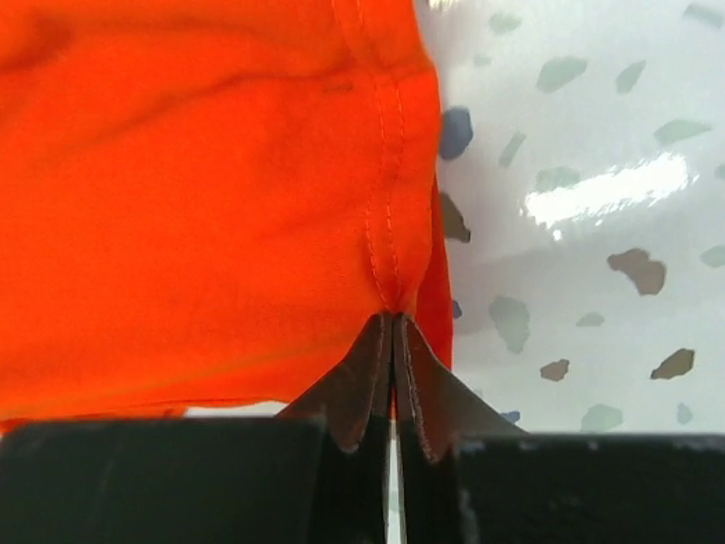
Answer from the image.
1. At what distance from the camera does the point at (219, 36) appear?
15.1 cm
2. what is distance of the point at (388, 195) to the camera
16.4 cm
3. Calculate the distance from the point at (219, 36) to the point at (222, 200).
4.9 cm
4. For my depth test, please say which of the point at (577, 409) and the point at (457, 129) is the farther object.
The point at (577, 409)
5. Which of the point at (83, 411) and the point at (572, 399) is at the front, depth-wise?
The point at (572, 399)
6. camera to the point at (222, 200) distance pls
17.7 cm
